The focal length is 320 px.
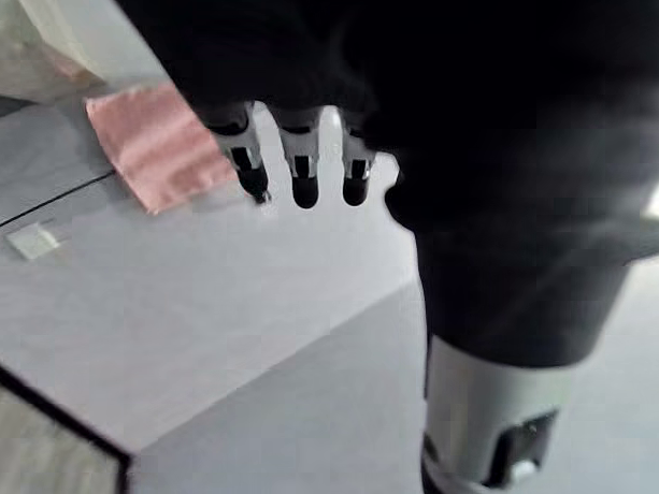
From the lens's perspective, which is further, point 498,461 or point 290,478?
point 290,478

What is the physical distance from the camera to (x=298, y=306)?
1.264 m

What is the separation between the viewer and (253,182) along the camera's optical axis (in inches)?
7.32

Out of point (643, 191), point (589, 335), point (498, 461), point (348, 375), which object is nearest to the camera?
point (643, 191)

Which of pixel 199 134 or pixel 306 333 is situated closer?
pixel 199 134

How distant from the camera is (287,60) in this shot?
4.25 inches

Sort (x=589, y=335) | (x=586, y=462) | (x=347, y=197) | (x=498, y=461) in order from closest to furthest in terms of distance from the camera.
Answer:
(x=589, y=335) < (x=498, y=461) < (x=347, y=197) < (x=586, y=462)

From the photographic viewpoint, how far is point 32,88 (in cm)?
60.4

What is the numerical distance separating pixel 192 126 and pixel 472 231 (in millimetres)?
959

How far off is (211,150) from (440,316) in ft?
3.031

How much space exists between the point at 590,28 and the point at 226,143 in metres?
0.143

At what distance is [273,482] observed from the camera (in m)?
0.938

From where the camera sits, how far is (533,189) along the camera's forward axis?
0.199 ft

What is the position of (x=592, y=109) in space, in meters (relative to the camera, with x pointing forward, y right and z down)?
(0.054, 0.044, -0.023)

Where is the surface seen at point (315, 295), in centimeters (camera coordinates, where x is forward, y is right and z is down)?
(128.2, -5.5, 19.3)

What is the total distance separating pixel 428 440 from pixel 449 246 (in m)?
0.124

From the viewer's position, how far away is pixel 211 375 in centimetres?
121.4

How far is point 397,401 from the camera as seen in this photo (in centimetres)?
102.7

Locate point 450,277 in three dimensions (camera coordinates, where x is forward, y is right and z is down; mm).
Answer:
(95, 36, 9)

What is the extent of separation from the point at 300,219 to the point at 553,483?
0.995 m

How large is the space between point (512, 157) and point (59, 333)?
1.263 meters

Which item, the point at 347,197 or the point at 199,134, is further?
the point at 199,134

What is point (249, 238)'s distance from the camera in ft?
3.620
